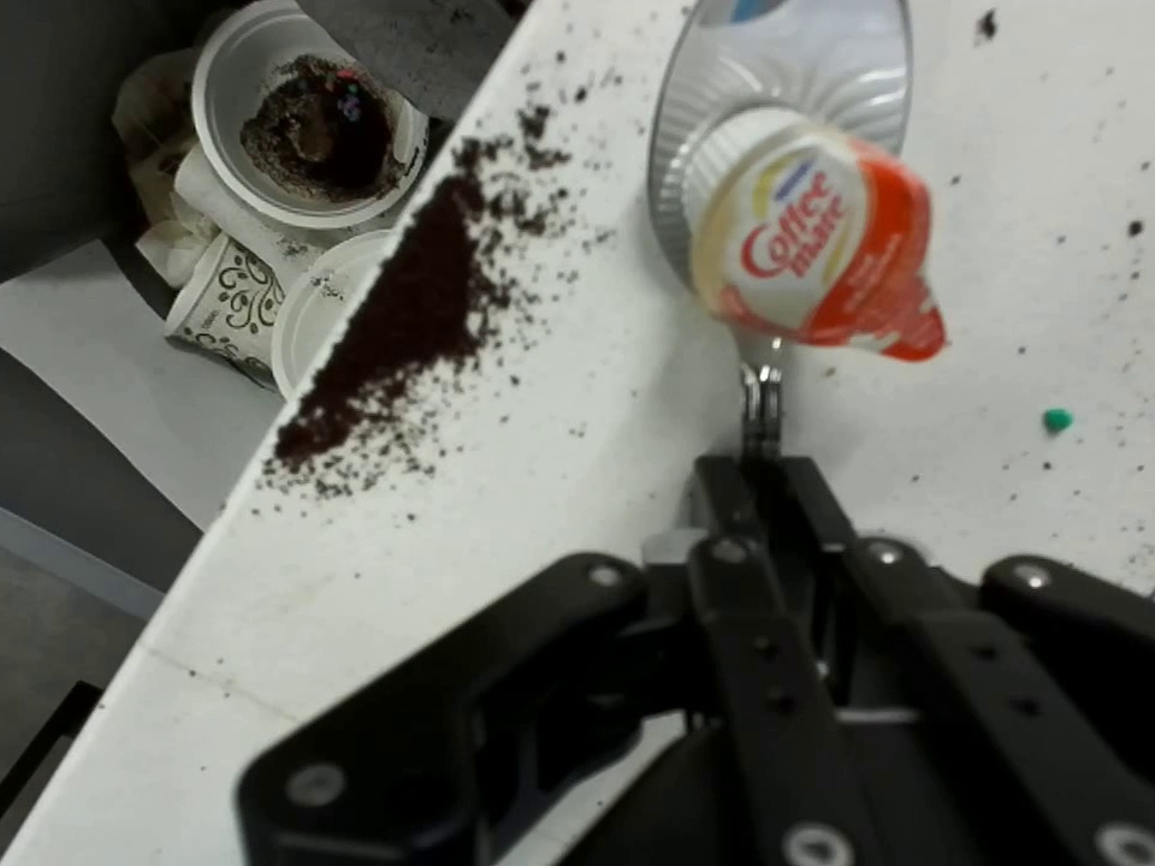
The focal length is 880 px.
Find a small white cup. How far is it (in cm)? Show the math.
Position in the image: (225, 310)
Opposite edges: (217, 354), (261, 261)
Size in pixels = sqrt((261 - 217)^2 + (354 - 261)^2) = 103 px
Actual size ≈ 7.6 cm
Distance from the camera = focal length * actual size / size in pixels = 880 * 7.6 / 103 = 64.9 cm
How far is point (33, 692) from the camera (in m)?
1.096
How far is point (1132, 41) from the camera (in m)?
0.155
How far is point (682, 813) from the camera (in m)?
0.083
